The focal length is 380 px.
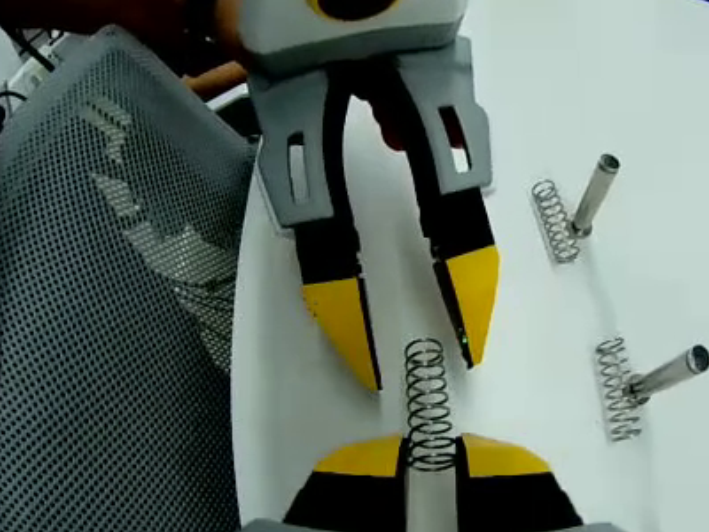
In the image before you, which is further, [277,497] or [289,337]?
[289,337]

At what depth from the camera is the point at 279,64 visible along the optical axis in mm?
120

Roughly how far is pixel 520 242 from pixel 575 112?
0.480 feet

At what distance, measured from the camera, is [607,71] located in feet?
0.893

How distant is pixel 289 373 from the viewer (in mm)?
189

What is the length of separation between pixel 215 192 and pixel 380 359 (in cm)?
16.8

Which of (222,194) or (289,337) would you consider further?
(222,194)

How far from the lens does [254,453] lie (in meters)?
0.171

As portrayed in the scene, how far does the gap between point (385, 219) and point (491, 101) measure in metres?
0.142

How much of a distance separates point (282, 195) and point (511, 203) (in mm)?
146

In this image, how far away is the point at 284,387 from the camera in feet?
0.609

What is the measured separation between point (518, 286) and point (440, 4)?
14.6cm

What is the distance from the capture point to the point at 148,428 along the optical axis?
0.167 metres

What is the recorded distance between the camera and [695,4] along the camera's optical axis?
0.397 metres

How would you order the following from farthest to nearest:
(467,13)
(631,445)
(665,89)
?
(467,13) → (665,89) → (631,445)

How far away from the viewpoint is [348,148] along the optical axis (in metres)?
0.265

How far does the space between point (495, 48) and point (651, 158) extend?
7.58 inches

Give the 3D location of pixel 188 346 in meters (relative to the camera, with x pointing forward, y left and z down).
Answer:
(0.208, 0.102, 0.048)

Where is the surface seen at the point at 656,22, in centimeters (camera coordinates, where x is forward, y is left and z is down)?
(33.5, -43.1, -38.1)

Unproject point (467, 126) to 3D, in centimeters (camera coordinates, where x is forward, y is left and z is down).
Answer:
(12.8, -4.0, -5.2)

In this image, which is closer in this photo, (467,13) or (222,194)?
(222,194)

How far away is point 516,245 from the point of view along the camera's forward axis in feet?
0.651

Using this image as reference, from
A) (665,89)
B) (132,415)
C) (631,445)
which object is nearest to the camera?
(631,445)
